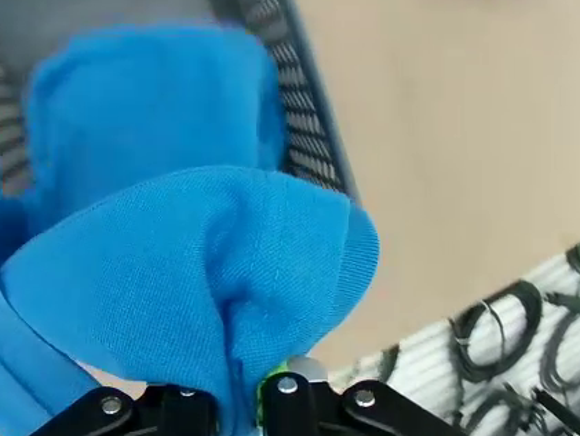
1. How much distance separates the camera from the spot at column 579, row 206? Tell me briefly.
It's roughly 0.553 m from the lens.
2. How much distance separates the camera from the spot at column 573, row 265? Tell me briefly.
It's roughly 0.772 m from the lens.
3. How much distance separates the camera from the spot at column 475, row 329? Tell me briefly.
It's roughly 0.742 m from the lens.
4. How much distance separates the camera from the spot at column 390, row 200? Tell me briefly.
It's roughly 0.478 m from the lens.
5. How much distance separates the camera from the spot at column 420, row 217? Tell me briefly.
It's roughly 0.492 m from the lens.
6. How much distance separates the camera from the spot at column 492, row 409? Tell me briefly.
It's roughly 0.820 m from the lens.
